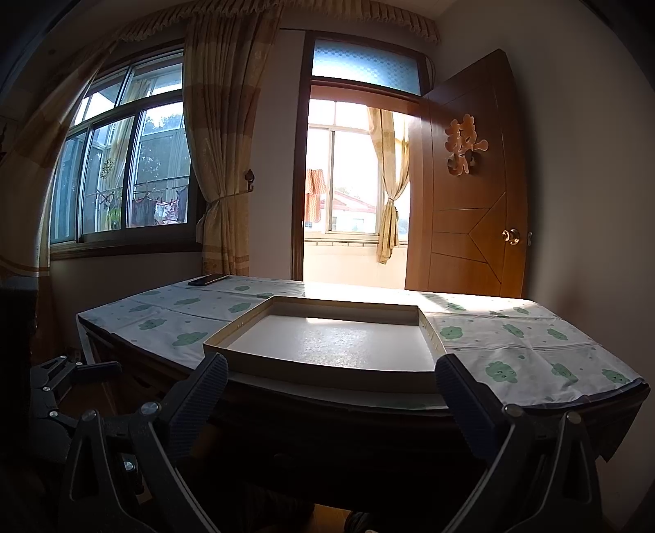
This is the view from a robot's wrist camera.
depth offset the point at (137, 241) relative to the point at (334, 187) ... -78 centimeters
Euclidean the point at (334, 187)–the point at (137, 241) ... 147 centimeters
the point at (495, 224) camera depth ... 88 centimeters
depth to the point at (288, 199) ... 119 centimeters
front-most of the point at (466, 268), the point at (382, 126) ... the point at (466, 268)
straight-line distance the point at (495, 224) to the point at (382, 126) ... 134 centimeters
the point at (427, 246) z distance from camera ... 142 centimeters
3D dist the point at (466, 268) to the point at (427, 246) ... 37 centimeters
